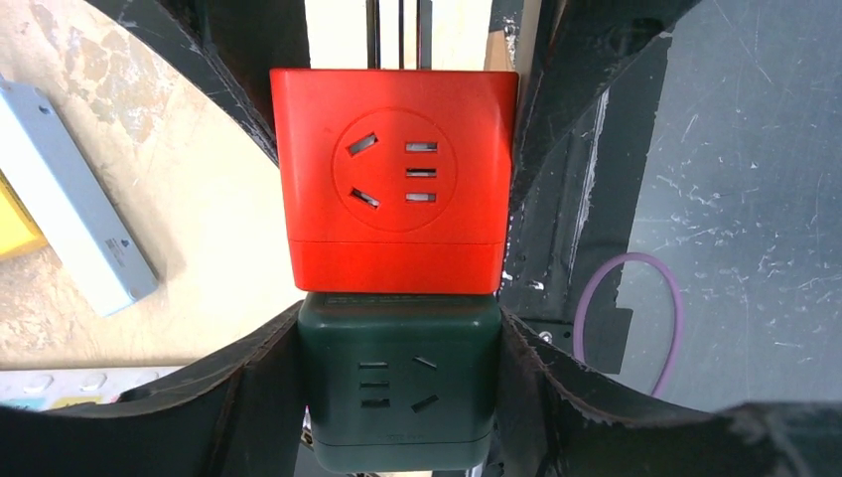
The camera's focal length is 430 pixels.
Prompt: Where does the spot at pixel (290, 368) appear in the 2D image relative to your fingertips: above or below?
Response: below

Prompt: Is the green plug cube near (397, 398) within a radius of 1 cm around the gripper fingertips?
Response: no

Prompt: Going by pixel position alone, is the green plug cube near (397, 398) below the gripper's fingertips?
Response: yes

